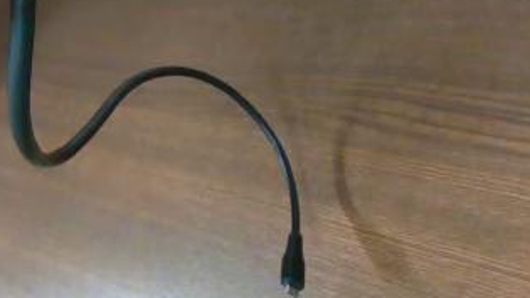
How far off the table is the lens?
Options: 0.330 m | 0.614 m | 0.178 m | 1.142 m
0.330 m

